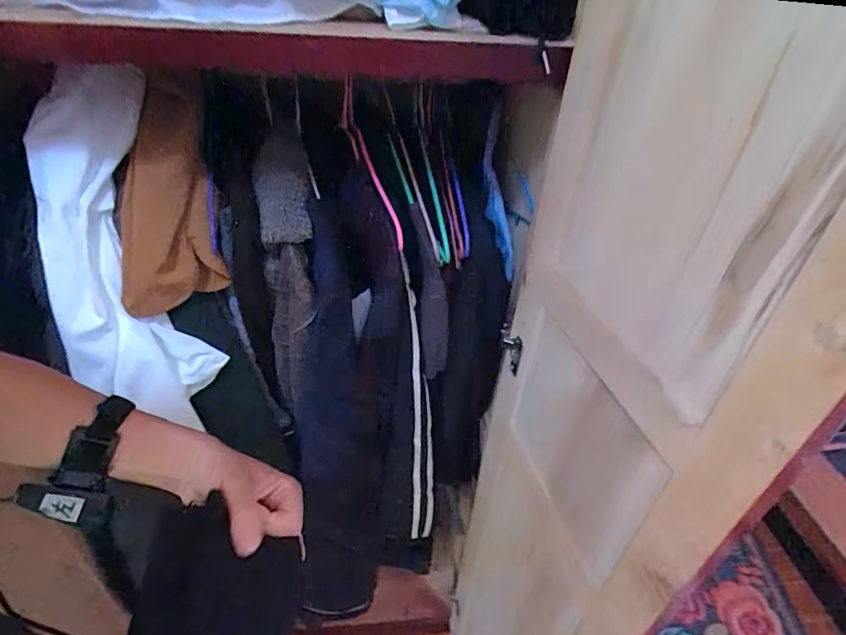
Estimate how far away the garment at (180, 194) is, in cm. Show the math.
Opposite edges: (148, 72), (184, 302)
Actual span: about 28.2 cm
Apparent span = sqrt((184 - 148)^2 + (302 - 72)^2) = 233 px
Focal length: about 490 px
Depth = focal length * actual span / apparent span = 490 * 28.2 / 233 = 59.3 cm
